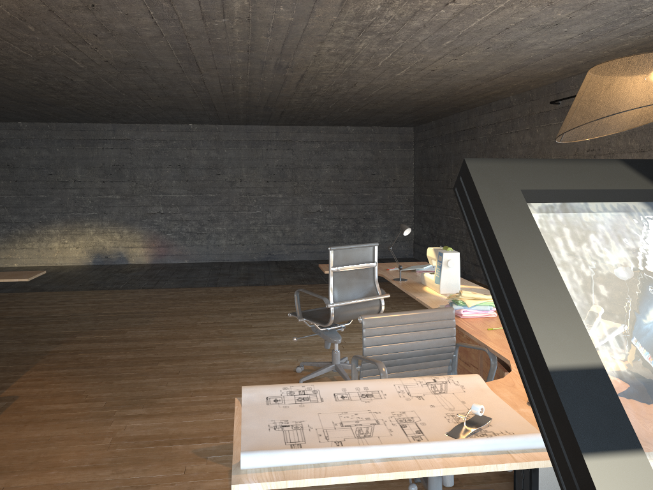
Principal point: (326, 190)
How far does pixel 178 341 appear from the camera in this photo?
5111 millimetres

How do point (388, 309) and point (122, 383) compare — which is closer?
point (122, 383)

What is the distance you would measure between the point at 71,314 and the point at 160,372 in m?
2.43

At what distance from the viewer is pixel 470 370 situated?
3.26 meters

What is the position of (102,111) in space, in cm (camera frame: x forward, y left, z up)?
(852, 339, 120)

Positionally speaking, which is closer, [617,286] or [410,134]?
[410,134]

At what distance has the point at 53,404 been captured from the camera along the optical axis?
367cm

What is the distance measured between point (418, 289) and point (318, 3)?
1.92 m

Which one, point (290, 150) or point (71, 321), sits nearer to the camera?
point (71, 321)

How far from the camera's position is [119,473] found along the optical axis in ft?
9.23

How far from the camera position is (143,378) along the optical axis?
417cm

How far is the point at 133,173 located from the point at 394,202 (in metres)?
5.00

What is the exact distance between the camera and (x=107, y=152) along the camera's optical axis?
408 inches

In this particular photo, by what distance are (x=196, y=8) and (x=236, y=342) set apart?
2.98m

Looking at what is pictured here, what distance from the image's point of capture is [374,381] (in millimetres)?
1975

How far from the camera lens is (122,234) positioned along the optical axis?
34.2 ft

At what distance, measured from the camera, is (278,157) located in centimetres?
1080

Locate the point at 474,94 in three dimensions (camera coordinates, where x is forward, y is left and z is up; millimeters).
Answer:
(6893, -1808, 1177)

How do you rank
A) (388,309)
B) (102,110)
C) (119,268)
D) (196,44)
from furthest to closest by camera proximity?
(119,268) > (102,110) > (388,309) > (196,44)

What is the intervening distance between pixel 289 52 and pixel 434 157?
577cm

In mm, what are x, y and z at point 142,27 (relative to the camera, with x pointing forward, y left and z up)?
(3866, 1264, 1120)

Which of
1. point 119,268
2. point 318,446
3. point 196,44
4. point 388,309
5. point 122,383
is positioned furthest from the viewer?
point 119,268

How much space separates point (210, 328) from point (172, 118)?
16.5 feet
